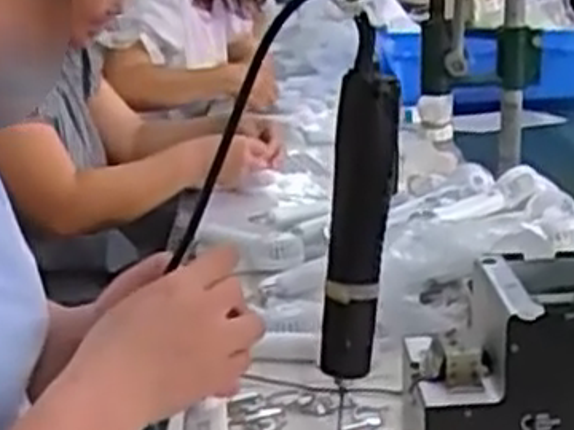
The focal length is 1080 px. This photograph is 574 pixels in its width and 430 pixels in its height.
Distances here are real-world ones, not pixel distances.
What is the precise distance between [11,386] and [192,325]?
0.459 ft

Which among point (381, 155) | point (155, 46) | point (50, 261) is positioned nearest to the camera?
point (381, 155)

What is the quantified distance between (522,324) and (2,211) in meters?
0.412

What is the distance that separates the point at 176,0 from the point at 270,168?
1.879 feet

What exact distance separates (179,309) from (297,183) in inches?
38.29

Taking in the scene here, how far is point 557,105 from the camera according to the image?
2.146 meters

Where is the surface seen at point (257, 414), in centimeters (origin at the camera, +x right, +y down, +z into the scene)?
(-2.4, 16.4, 89.2)

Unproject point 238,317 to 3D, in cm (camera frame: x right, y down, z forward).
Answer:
(-3.1, 6.6, 70.5)

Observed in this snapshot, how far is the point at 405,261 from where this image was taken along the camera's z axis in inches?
40.10

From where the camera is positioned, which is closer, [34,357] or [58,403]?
[58,403]

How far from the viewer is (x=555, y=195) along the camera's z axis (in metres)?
1.140

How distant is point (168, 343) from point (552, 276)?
0.320m

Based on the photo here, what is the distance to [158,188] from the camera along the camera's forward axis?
4.653 feet

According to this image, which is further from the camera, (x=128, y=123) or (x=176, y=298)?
(x=128, y=123)

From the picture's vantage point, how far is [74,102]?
162.2 cm

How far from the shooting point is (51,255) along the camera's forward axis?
1.447 metres

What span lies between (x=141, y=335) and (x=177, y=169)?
0.774 meters

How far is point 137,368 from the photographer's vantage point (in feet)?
2.201

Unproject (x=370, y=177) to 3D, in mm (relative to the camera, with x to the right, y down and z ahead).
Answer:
(52, -23, 670)

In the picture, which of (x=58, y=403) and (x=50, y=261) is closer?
(x=58, y=403)

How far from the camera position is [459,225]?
102.9 cm

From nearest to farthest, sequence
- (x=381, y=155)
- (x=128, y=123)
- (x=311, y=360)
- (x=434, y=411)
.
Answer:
(x=381, y=155) → (x=434, y=411) → (x=311, y=360) → (x=128, y=123)

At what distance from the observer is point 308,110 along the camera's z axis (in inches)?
77.94
